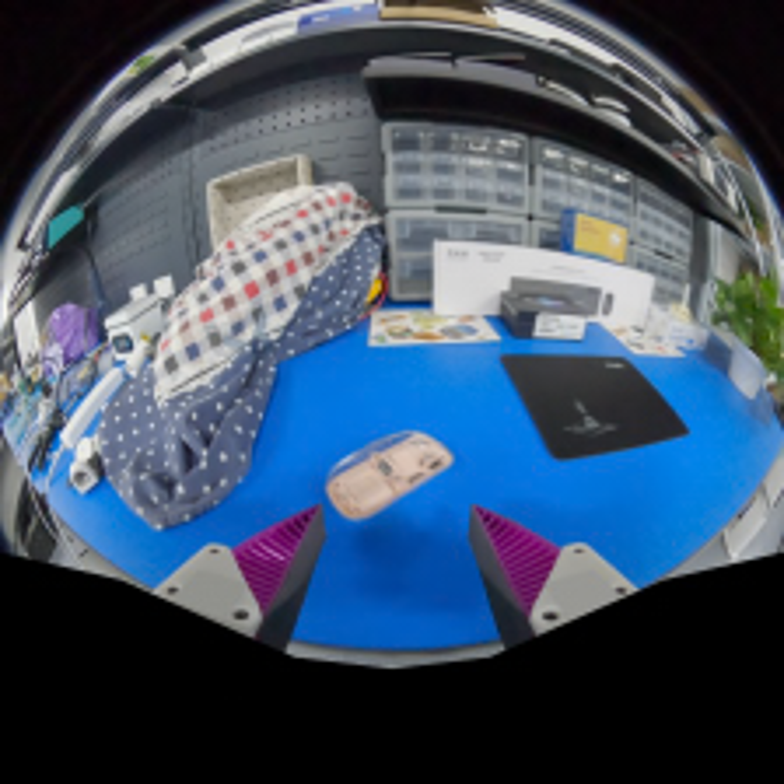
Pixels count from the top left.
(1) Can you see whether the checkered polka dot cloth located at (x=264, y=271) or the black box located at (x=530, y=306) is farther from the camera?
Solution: The black box.
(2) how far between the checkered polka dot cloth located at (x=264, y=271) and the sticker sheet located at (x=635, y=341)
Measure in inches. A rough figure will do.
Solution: Around 28 inches.
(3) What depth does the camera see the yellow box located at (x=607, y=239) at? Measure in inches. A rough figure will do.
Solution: Around 17 inches.
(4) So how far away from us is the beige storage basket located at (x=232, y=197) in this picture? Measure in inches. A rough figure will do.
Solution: Around 23 inches.
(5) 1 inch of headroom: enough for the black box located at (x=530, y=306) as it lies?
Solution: No.
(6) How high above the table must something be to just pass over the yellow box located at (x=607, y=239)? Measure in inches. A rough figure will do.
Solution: Around 9 inches.
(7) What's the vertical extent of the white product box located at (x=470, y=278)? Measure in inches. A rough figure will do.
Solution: Around 5 inches.
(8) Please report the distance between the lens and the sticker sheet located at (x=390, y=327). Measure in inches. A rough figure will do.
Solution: Around 21 inches.
